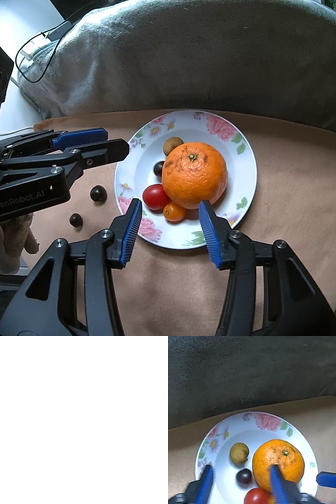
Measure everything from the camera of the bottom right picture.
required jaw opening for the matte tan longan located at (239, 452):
2.7 centimeters
